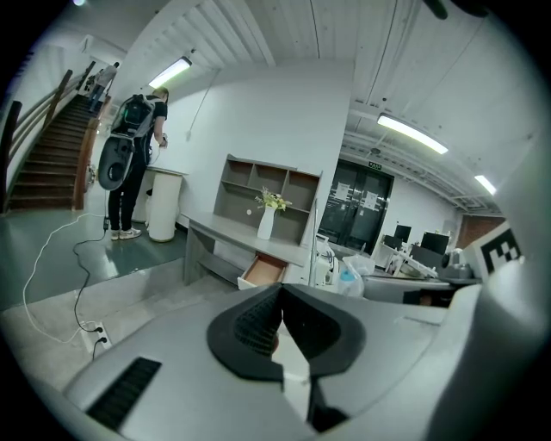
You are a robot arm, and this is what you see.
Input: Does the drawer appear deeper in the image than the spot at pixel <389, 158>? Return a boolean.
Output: False
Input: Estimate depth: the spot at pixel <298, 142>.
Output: 1.05 metres
